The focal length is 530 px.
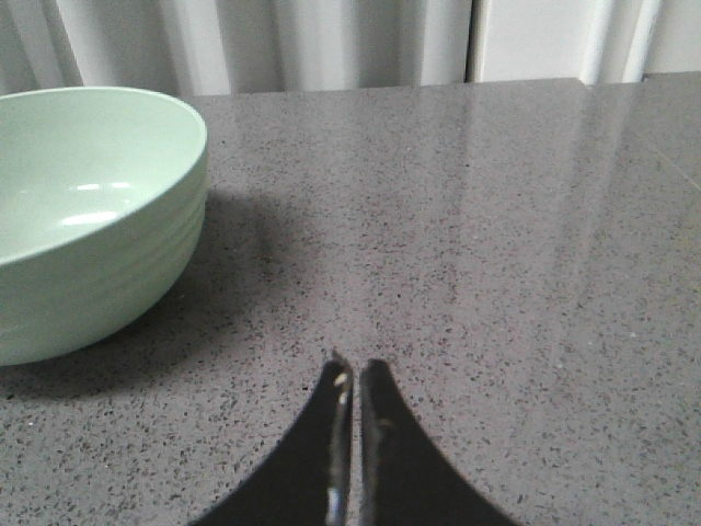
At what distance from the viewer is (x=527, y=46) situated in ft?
1.92

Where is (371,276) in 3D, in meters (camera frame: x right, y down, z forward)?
(0.011, 0.016, 0.337)

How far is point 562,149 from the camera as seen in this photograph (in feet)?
1.54

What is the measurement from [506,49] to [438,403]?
0.46 meters

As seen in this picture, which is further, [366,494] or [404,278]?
[404,278]

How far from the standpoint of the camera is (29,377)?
27.8 cm

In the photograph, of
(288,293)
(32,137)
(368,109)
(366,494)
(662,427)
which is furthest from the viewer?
(368,109)

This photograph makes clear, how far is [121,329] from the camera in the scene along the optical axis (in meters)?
0.28

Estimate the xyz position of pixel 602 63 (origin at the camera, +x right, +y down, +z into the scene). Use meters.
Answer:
(0.269, -0.204, 0.586)

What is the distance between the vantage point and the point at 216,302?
0.32 metres

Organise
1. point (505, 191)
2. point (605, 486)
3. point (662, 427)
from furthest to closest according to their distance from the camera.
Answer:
point (505, 191), point (662, 427), point (605, 486)

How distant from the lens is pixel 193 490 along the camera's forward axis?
0.23 meters

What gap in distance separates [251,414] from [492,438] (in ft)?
0.37

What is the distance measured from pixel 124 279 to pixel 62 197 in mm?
162

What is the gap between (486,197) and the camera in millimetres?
409

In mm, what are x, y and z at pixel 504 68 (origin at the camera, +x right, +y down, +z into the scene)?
(166, -203, 599)

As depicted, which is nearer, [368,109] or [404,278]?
[404,278]

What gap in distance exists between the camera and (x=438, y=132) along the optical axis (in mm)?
510

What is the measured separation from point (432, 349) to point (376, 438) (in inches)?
8.17

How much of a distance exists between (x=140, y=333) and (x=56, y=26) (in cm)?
44.6

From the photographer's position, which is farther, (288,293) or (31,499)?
(288,293)

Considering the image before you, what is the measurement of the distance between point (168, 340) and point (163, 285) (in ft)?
0.13

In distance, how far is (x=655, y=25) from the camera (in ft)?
1.86
